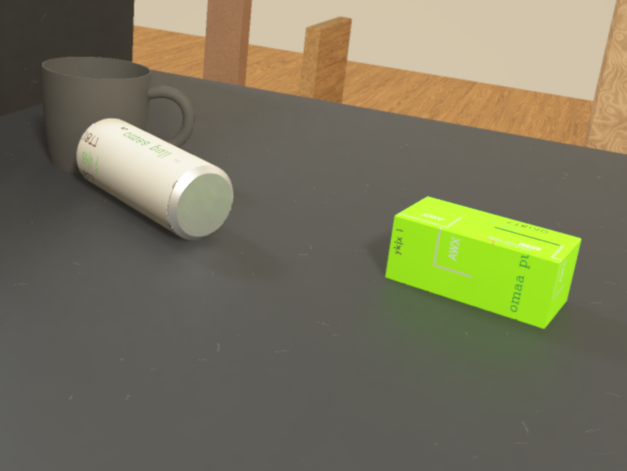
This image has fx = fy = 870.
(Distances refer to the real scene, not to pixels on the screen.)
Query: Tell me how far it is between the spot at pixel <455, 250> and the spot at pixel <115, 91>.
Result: about 0.301 meters
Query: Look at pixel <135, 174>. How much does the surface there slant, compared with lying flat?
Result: about 68°
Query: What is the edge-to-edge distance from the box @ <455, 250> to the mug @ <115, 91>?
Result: about 0.222 meters
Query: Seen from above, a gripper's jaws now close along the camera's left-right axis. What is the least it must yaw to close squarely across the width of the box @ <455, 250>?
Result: about 62°
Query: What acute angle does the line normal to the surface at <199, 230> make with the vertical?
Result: about 90°
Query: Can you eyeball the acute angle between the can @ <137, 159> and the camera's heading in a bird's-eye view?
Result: about 44°
